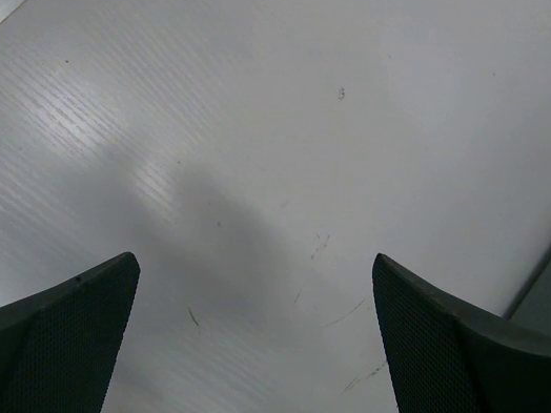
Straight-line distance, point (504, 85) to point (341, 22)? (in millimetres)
147 millimeters.

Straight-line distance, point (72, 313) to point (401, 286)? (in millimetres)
87 millimeters.

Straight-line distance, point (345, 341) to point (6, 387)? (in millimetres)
242 millimeters.

